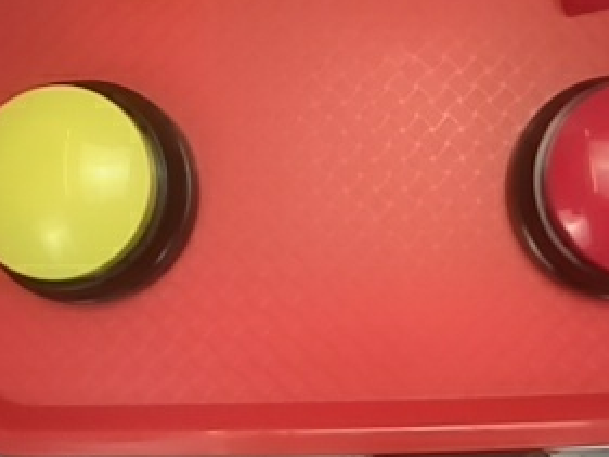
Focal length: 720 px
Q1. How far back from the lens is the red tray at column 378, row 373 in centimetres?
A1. Somewhere near 27.7 centimetres.

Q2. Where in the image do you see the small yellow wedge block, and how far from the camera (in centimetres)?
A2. I don't see a small yellow wedge block.

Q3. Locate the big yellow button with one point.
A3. column 61, row 185

